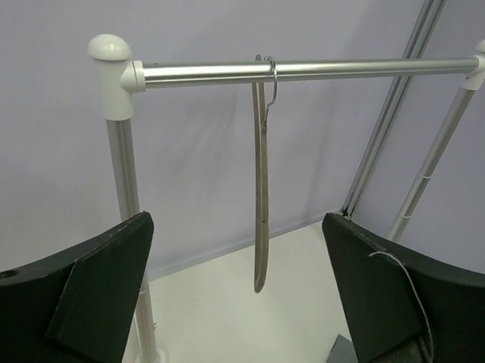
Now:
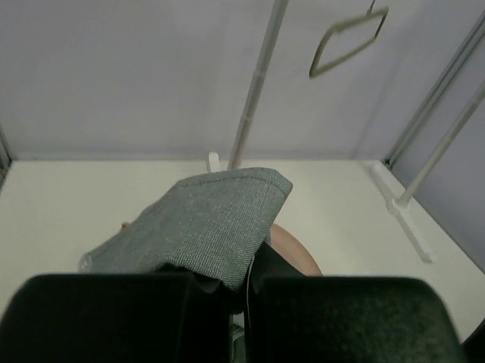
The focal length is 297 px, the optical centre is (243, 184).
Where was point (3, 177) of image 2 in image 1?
out of view
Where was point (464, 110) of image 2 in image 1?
[416, 184]
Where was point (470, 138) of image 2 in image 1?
[426, 186]
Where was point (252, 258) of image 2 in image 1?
on the gripper
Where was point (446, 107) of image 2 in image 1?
[393, 152]
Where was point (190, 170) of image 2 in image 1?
hidden
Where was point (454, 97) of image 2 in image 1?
[398, 141]
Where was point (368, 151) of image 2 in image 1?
[322, 208]
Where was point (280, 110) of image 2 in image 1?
[204, 208]
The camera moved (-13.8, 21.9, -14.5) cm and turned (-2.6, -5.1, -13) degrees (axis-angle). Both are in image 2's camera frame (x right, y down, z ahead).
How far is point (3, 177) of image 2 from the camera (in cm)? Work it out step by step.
Same point in image 1: out of view, so can't triangulate
Estimated depth ≈ 68.2 cm
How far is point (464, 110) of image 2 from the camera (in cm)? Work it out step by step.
Same point in image 1: (416, 184)
Lens distortion: small
With the camera's turn undone = (416, 184) rotated by (2.6, 5.1, 13) degrees = (450, 214)
Shift in y = 214 − 110 = 104 px
Pixels from centre = 214 − 184 = 30 px
Depth = (focal length × move down − pixels from centre × move ahead) / shift = (297 × 21.9 − 30 × (-14.5)) / 104 = (6504.3 − (-435)) / 104 = 6939.3 / 104 = 66.7 cm
